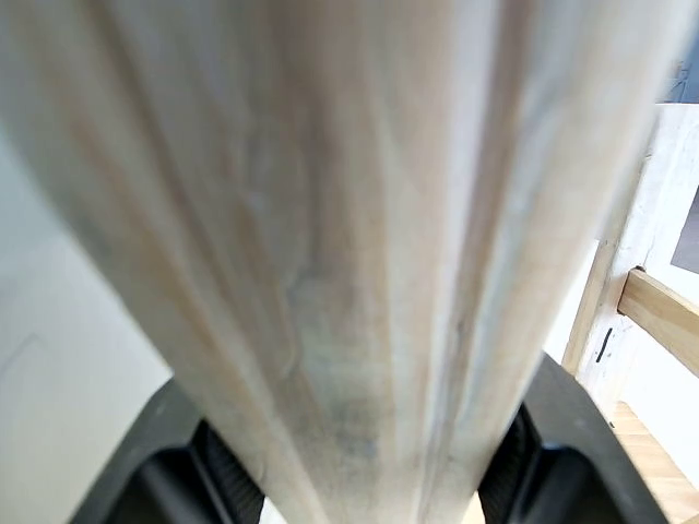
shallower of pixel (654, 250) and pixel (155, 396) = Pixel (155, 396)
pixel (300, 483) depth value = 65mm
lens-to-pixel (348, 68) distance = 33mm
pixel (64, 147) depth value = 39mm
